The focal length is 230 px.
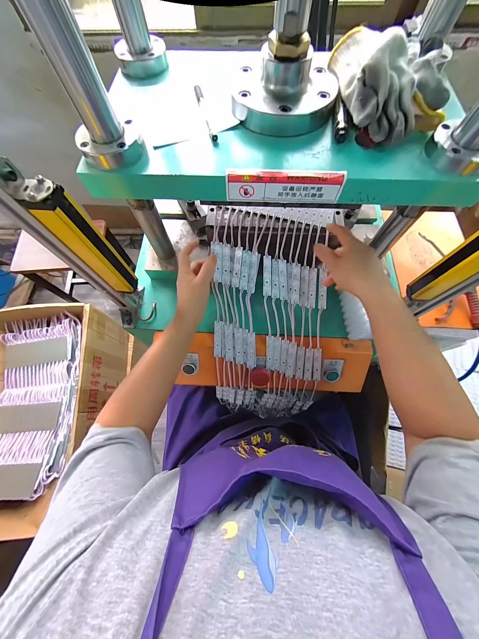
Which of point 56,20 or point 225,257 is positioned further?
point 225,257

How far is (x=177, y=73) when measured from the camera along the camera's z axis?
1.264 ft

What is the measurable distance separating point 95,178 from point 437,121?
0.472 meters

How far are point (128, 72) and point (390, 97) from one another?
385mm

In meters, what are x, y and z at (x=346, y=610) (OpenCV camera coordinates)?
(0.075, 0.202, 0.160)

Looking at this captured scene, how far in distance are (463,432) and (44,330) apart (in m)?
1.044

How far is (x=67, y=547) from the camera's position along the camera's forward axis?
18.9 cm

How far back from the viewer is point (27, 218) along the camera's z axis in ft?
0.794

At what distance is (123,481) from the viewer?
25.9cm

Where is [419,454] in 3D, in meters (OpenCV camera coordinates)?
(0.225, 0.169, 0.287)

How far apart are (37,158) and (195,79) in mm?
1035

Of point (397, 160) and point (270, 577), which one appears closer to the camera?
point (270, 577)

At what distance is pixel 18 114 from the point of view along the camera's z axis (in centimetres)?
89.6

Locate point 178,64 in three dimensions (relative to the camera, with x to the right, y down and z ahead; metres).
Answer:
(-0.100, -0.420, 0.379)

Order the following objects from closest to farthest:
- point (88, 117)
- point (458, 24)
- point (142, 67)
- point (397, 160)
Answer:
point (88, 117) → point (397, 160) → point (142, 67) → point (458, 24)

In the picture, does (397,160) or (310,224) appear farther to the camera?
(310,224)

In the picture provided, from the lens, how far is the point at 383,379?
34.9 cm

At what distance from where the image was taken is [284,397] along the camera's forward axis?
0.533 meters

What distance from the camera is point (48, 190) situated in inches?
8.83

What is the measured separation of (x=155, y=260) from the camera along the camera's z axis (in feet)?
1.624

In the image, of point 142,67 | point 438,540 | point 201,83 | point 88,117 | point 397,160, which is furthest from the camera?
point 201,83

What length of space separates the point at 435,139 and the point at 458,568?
0.439 m

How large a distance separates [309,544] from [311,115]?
48.3cm
